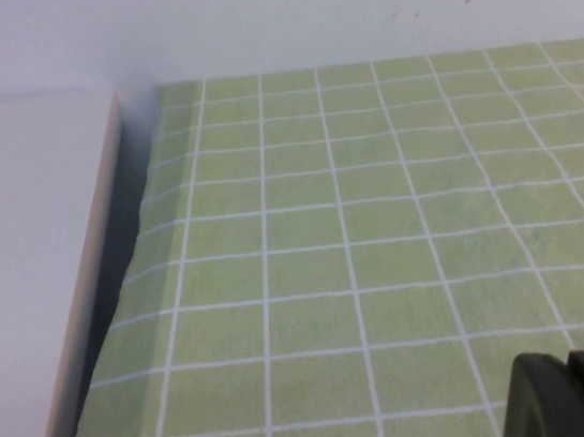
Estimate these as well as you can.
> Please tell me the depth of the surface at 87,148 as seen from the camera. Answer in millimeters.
525mm
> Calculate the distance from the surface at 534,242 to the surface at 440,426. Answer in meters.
0.147m
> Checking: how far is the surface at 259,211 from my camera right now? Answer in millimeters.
436mm
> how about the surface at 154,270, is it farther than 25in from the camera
no
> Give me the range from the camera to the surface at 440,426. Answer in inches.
11.3in
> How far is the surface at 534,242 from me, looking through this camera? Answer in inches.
15.1in
